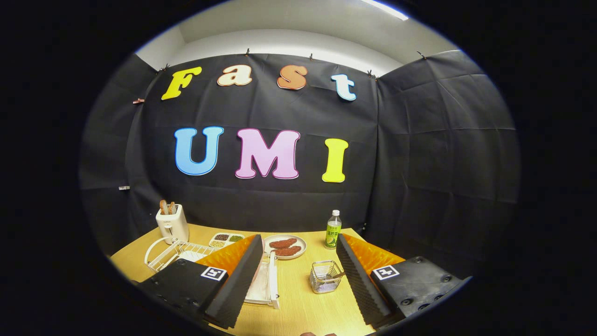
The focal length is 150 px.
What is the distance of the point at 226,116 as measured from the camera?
0.73 meters

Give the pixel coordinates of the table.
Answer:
[298,298]

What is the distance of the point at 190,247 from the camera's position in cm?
46.6

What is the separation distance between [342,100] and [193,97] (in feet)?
3.27

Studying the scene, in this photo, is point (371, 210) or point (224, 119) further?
point (371, 210)

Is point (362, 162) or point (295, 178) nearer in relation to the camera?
point (295, 178)

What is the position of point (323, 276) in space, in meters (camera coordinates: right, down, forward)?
(0.071, 0.378, 0.383)

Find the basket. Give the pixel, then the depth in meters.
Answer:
(325, 276), 0.382 meters

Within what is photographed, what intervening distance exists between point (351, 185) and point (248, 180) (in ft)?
2.13

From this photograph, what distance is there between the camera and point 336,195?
0.94m

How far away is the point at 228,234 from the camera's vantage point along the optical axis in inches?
25.60

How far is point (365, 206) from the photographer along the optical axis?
1040 millimetres

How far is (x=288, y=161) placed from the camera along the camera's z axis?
836 mm

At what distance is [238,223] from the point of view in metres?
0.77

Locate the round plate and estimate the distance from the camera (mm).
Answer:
[285, 246], 603 mm

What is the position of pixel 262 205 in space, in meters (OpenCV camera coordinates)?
(-0.215, 0.197, 0.803)

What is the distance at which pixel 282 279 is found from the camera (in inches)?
15.38

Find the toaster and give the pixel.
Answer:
(172,224)

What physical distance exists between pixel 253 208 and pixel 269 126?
0.53 meters

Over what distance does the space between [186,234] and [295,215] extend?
0.62m

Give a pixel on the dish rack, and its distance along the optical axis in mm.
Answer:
(186,252), 414 mm

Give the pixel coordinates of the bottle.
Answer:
(333, 229)

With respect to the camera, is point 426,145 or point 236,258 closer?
point 236,258
